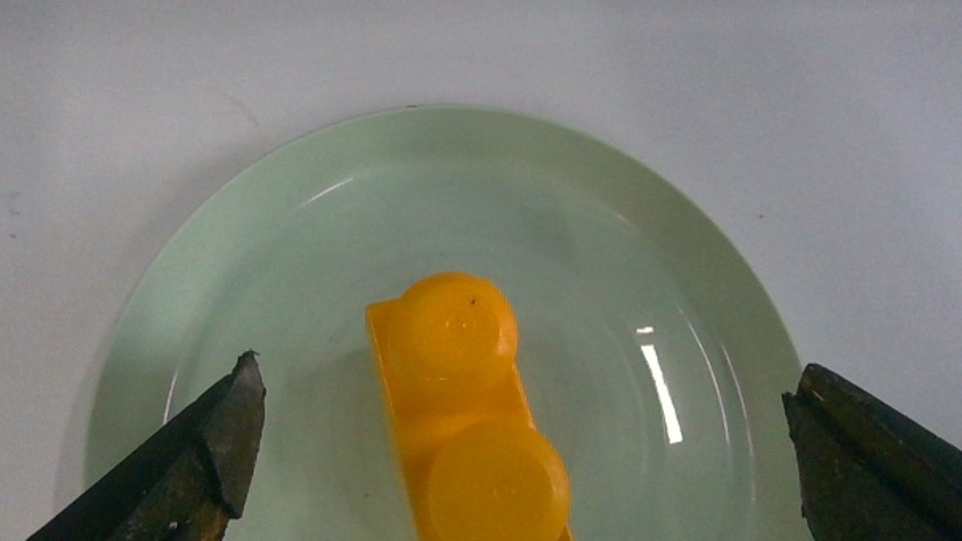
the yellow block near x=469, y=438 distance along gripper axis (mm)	13
